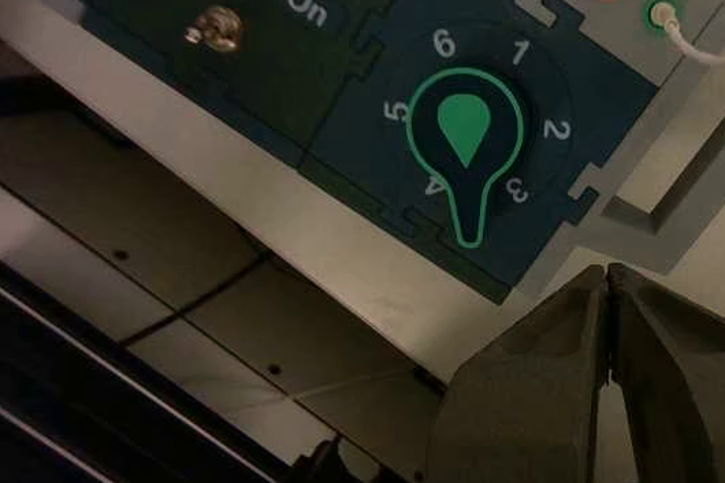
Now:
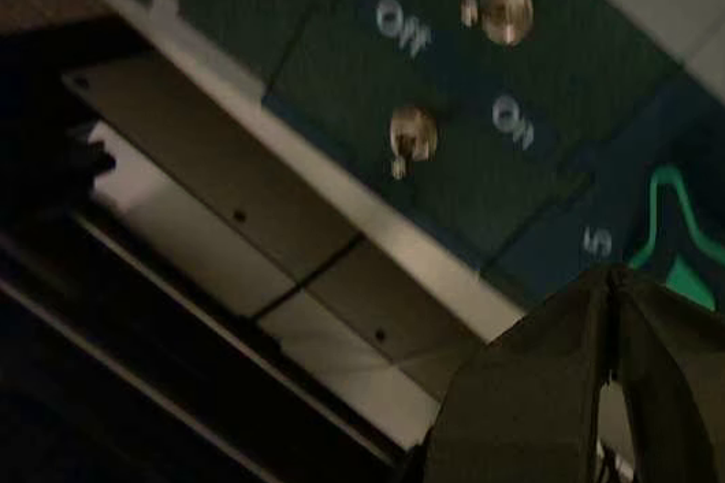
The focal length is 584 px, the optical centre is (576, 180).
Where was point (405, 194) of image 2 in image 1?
[218, 92]
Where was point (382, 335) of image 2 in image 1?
[276, 370]
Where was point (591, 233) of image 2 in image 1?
[390, 101]
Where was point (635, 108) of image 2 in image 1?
out of view
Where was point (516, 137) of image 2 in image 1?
[311, 16]
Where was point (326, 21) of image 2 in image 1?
out of view
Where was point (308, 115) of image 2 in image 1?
[125, 27]
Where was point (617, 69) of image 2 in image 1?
out of view
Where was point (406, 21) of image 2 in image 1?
out of view
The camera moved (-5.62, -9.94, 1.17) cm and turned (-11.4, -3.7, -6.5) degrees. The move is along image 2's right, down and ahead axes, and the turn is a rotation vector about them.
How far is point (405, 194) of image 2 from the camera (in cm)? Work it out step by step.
Match in image 1: (218, 92)
Lens distortion: small
Corrected for the turn = (218, 92) rotated by (11.4, 3.7, 6.5) degrees = (268, -66)
Disparity in y = -66 - 194 = -260 px
Pixels from centre = -66 - 180 = -246 px
Depth = (focal length * move down - pixels from centre * move ahead) / disparity = (584 * (-9.94) - (-246) * 1.17) / (-260) = (-5804.96 - (-287.82)) / (-260) = -5517.14 / (-260) = 21.2 cm
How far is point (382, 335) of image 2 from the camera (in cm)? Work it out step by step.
Match in image 1: (276, 370)
Lens distortion: small
Corrected for the turn = (276, 370) rotated by (11.4, 3.7, 6.5) degrees = (320, 214)
Disparity in y = 214 - 335 = -121 px
Pixels from centre = 214 - 180 = 34 px
Depth = (focal length * move down - pixels from centre * move ahead) / disparity = (584 * (-9.94) - 34 * 1.17) / (-121) = (-5804.96 - 39.78) / (-121) = -5844.74 / (-121) = 48.3 cm
